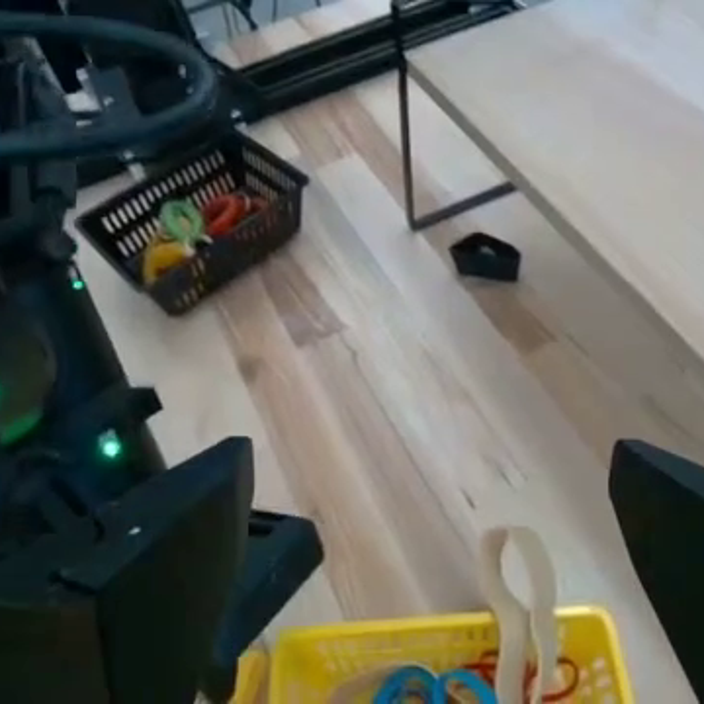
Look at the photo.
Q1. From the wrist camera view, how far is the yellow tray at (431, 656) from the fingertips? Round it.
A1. ~23 cm

